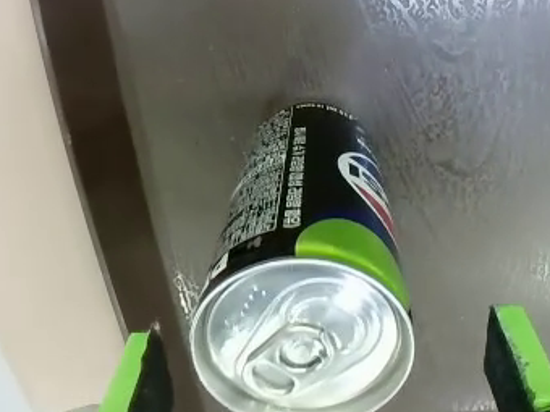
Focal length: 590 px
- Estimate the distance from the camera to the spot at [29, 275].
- 27.3 cm
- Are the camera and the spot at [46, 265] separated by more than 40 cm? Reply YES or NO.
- NO
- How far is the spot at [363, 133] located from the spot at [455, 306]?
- 10.5 cm
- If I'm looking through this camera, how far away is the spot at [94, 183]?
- 22.5 cm
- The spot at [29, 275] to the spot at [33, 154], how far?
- 6.6 cm
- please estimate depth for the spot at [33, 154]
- 24.3 cm
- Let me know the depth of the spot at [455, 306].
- 26.9 cm
